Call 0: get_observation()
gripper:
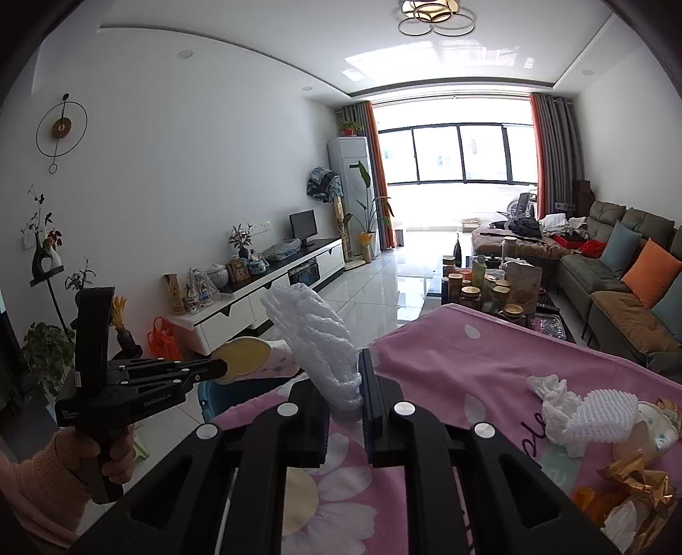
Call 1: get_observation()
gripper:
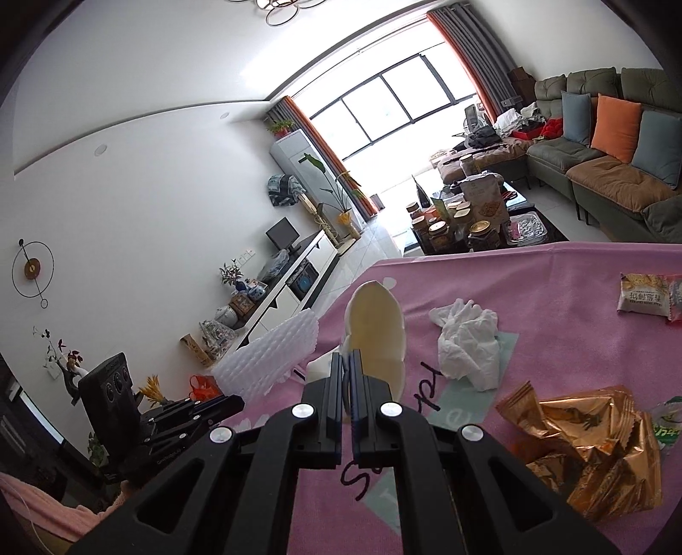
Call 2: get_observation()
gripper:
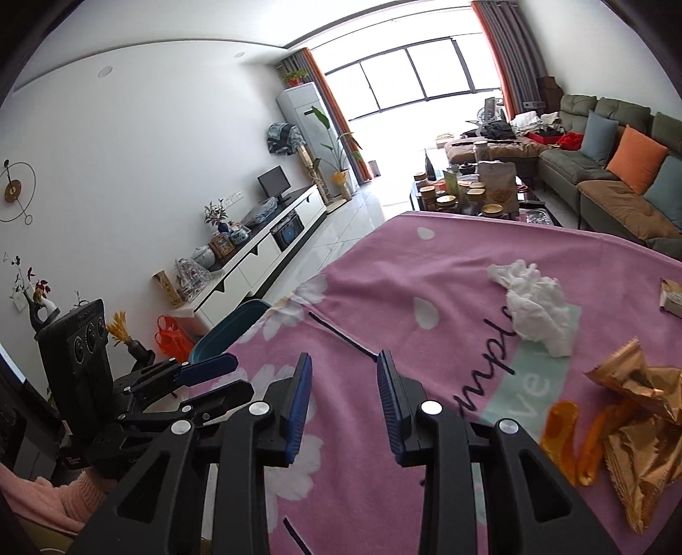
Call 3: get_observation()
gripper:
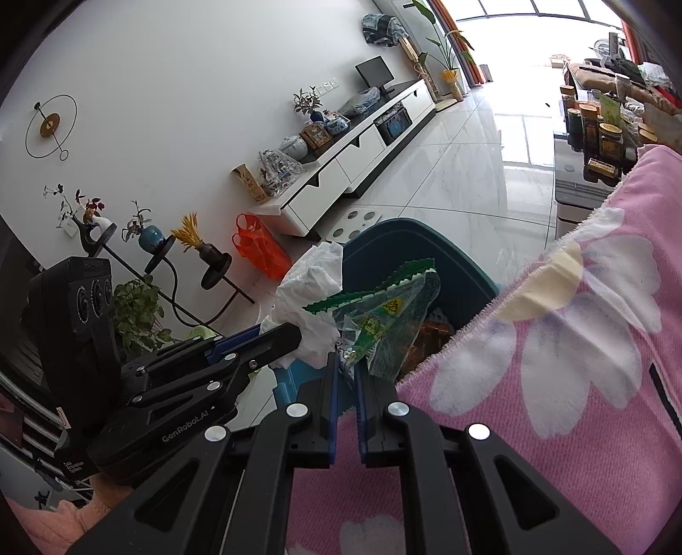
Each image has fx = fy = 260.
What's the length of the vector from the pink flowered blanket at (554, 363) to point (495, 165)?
1.63m
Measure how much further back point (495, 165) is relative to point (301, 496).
1.14m
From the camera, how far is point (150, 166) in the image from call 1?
1.71m
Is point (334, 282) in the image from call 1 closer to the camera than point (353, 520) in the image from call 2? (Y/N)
N
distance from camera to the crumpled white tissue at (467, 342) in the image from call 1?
0.20m
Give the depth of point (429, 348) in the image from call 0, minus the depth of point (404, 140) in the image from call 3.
-1.46m
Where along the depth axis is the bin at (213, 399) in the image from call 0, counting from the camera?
0.41m
